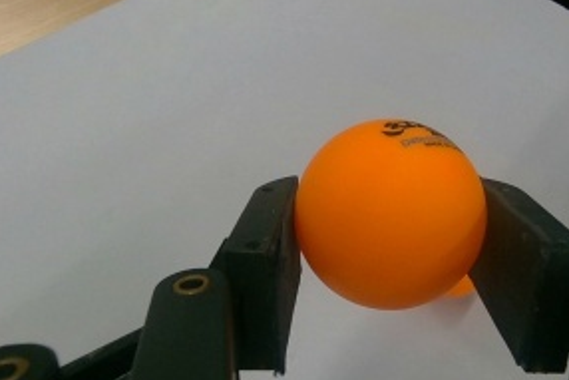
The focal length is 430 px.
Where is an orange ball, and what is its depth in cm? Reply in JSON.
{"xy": [390, 203], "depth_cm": 8.1}
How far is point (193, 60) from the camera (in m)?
0.286
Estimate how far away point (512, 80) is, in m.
0.334
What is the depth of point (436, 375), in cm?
20.8
